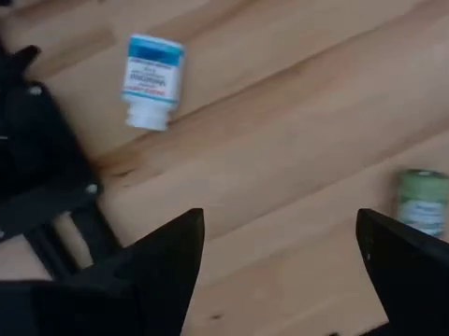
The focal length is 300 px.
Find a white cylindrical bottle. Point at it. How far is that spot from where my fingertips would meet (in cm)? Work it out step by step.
Where the fingertips would meet: at (284, 223), depth ~ 11.0 cm
White cylindrical bottle: at (155, 54), depth ~ 27.4 cm
Ahead = object depth - fingertip depth = 27.4 - 11.0 = 16.4 cm
Right of the fingertips ~ -10.1 cm
Down from the fingertips ~ -12.5 cm
Total distance = sqrt(ahead**2 + right**2 + down**2) = sqrt(16.4**2 + (-10.1)**2 + (-12.5)**2) = 23.0 cm
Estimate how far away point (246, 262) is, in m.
0.354
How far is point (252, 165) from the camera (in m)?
0.336
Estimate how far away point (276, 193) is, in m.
0.343
